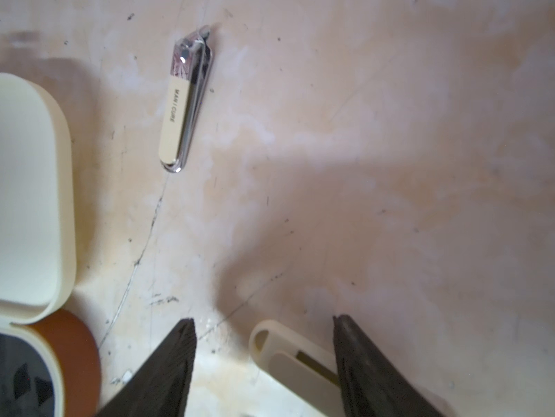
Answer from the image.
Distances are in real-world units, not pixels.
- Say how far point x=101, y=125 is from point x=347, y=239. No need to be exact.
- 14 centimetres
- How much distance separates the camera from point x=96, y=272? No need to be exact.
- 12 centimetres
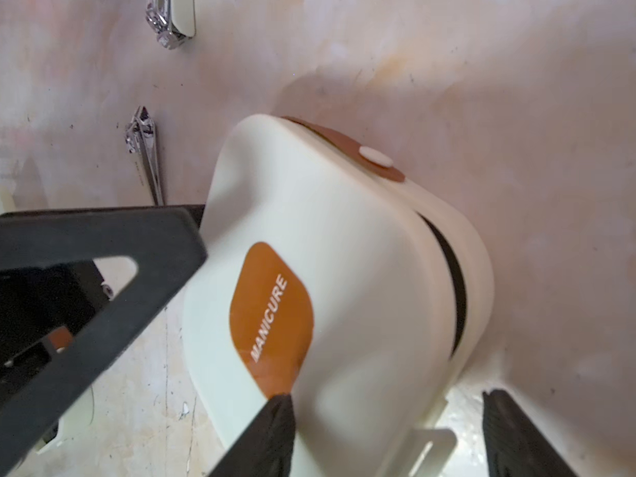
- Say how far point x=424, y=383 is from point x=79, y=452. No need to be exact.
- 37 centimetres
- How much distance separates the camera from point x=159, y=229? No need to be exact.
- 11 centimetres
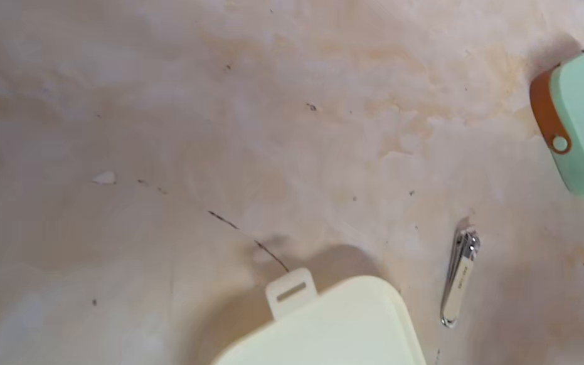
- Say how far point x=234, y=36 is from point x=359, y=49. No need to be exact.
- 7 centimetres
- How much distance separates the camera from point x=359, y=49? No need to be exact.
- 25 centimetres
